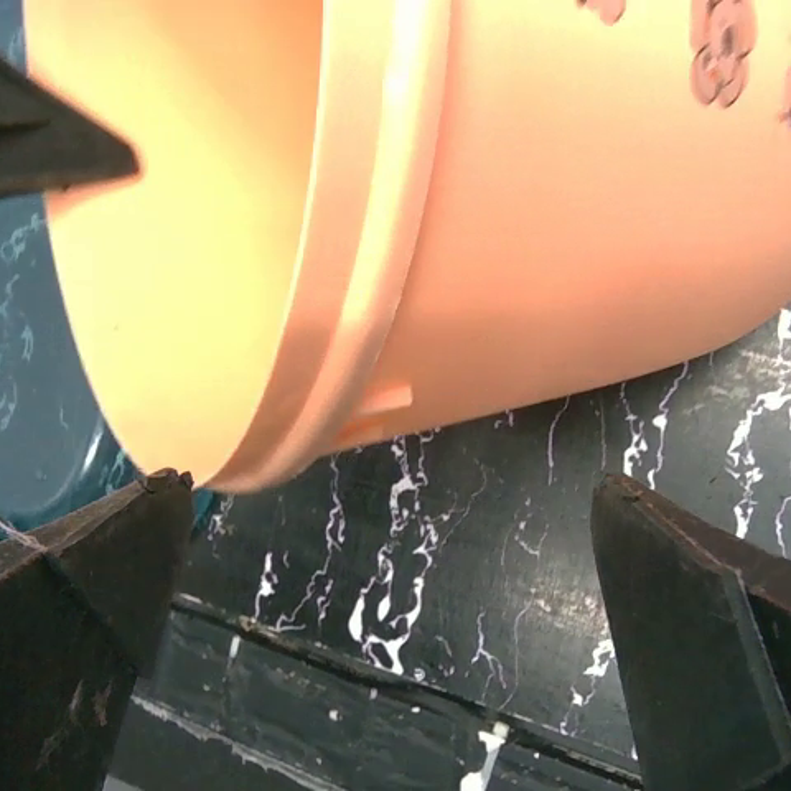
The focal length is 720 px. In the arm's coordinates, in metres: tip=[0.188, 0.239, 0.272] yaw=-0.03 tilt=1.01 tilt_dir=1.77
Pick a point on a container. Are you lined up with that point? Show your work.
Container: at (477, 201)
Where the gripper would land, going straight down: (567, 474)
Error right in the picture ≈ 0.019 m (as if seen from straight overhead; perspective puts the point's pixel left of the landing spot)
Error up in the picture ≈ 0.061 m
Picture right, in the arm's axes = (cos(yaw), sin(yaw)) = (cos(-0.03), sin(-0.03)) = (1.000, -0.030)
Picture up, in the arm's axes = (-sin(yaw), cos(yaw)) = (0.030, 1.000)
Move = error right × picture right + error up × picture up = 0.019 × (1.000, -0.030) + 0.061 × (0.030, 1.000) = (0.021, 0.060) m
Target = tip + move = (0.188, 0.239) + (0.021, 0.060) = (0.209, 0.299) m
Length of the move = √(0.021² + 0.060²) = 0.064 m
Lined up (within 0.02 m)? 0.064 ≥ 0.02, so no
